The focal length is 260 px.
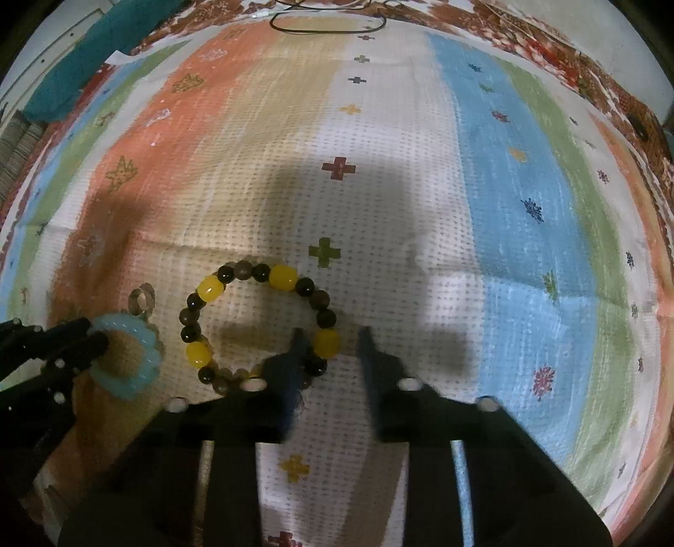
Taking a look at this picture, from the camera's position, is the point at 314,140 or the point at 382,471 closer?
the point at 382,471

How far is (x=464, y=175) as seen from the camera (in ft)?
0.483

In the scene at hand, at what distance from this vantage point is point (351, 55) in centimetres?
19.8

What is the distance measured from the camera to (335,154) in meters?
0.151

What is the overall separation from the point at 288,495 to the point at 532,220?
22.2cm

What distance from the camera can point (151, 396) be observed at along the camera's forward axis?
10.8cm

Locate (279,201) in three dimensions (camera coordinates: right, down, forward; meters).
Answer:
(-0.032, -0.042, 0.141)

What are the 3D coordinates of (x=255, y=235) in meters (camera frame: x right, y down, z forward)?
(-0.043, -0.022, 0.134)

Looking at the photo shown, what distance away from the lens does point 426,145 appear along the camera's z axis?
0.508 feet

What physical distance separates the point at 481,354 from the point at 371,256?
7.6 cm

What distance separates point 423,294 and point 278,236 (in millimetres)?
80

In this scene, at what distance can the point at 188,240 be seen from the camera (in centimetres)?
13.5

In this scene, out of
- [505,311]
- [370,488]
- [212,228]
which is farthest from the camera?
[212,228]

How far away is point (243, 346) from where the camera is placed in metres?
0.118

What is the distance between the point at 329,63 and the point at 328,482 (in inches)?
12.69

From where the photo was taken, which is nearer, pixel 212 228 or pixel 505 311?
pixel 505 311

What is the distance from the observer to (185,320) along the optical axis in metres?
0.120
